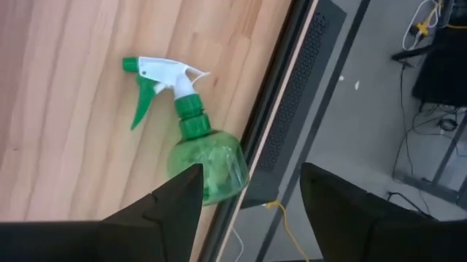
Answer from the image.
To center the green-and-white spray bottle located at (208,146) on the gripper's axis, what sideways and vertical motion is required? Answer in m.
0.035 m to the left, 0.045 m down
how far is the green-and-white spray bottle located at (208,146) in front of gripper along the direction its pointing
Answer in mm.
roughly 131 mm
